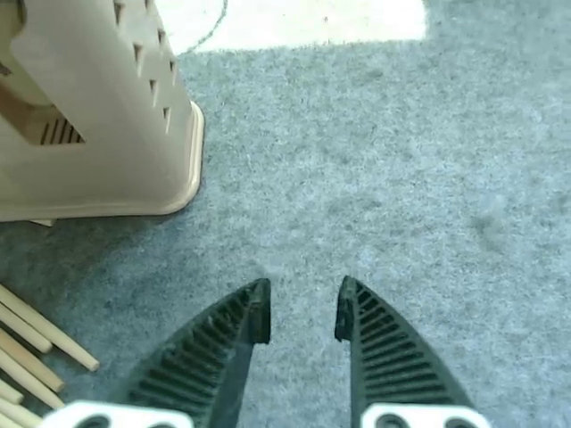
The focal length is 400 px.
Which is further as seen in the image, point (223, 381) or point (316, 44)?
point (316, 44)

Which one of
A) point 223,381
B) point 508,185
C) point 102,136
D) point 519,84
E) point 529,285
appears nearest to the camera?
point 223,381

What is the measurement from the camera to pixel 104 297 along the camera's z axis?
7.50 inches

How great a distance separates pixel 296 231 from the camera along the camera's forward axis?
19.9cm

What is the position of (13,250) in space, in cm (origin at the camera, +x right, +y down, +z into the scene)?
(-14.2, 1.8, 20.2)

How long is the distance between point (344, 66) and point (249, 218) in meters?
0.11

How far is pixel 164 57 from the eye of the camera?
0.563ft

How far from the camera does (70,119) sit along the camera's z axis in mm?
137

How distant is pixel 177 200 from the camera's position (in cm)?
20.0

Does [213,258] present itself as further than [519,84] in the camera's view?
No

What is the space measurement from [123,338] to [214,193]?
0.08 m

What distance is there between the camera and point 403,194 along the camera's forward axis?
0.669 ft

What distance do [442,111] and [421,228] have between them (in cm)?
7.2

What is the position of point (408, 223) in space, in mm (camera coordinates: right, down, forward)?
(55, 4, 198)

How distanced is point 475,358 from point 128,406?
0.14m

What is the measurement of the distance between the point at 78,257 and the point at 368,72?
0.611 feet

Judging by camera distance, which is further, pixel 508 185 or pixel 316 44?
pixel 316 44

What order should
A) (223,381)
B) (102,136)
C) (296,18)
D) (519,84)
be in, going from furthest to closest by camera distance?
(296,18) → (519,84) → (102,136) → (223,381)

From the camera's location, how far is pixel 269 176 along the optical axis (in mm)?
212

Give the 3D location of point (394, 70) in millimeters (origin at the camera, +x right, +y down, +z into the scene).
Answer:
(58, -85, 237)

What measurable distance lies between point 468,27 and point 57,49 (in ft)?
0.75

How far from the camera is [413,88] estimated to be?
231mm

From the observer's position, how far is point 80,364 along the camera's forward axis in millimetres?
178
